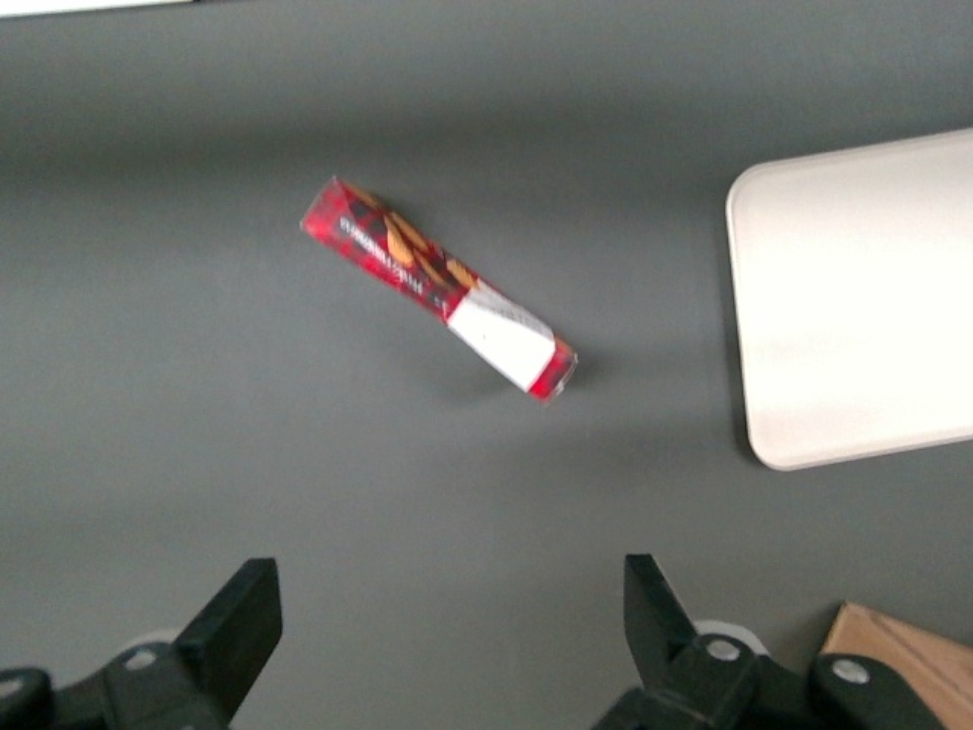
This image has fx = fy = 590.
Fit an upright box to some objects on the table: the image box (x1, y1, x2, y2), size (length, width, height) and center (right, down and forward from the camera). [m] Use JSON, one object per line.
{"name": "red snack bar", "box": [301, 178, 576, 402], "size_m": [0.212, 0.046, 0.108], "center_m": [-0.030, -0.058, 0.456]}

